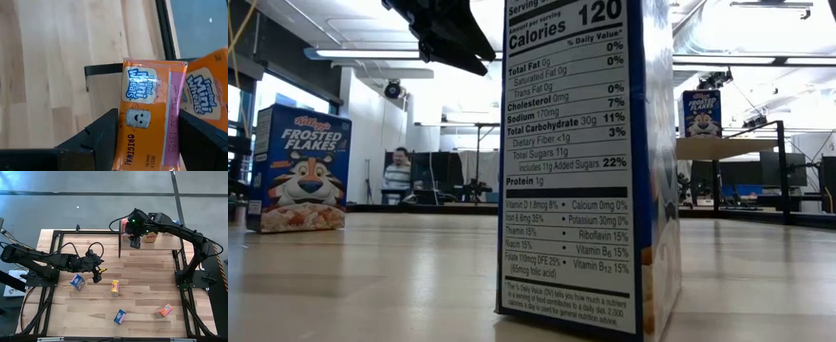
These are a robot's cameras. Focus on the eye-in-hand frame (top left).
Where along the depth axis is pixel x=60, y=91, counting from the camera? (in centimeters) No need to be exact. 35 cm
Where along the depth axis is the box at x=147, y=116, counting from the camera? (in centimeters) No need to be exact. 9 cm
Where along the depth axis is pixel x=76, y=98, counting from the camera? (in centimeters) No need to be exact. 36 cm
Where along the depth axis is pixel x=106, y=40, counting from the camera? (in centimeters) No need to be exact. 39 cm
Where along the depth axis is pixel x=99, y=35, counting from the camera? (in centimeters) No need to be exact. 39 cm
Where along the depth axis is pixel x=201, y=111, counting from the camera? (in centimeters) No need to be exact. 16 cm
